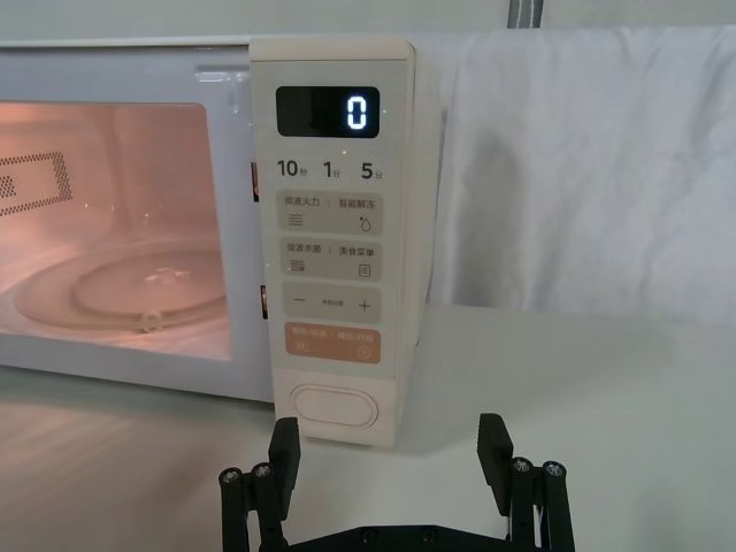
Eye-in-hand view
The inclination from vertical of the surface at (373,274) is 1°.
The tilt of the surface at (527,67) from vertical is 1°.
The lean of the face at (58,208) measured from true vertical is 11°.
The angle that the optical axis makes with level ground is 22°.
